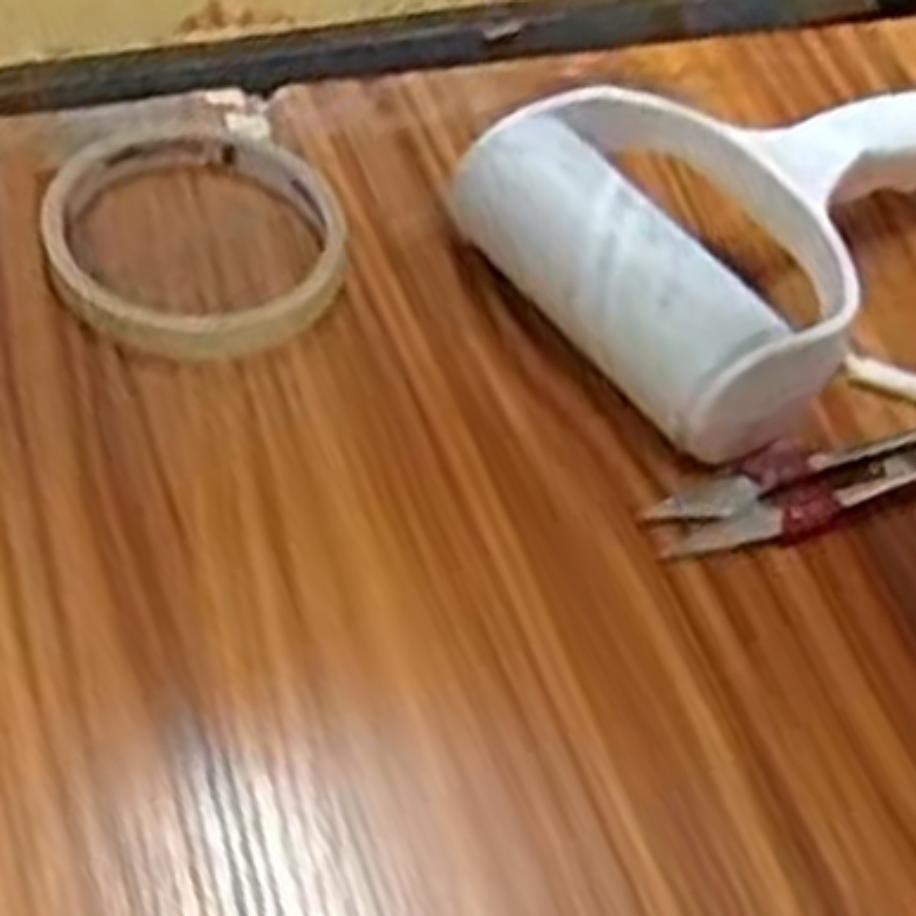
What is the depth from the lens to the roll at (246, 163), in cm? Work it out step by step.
Opposite edges: (39, 238), (348, 238)
Physical size parallel to the image plane ≈ 8.7 cm
Apparent size = 348 - 39 = 309 px
Focal length ≈ 1870 px
Distance from the camera = focal length · physical size / apparent size = 1870 · 8.7 / 309 = 52.7 cm
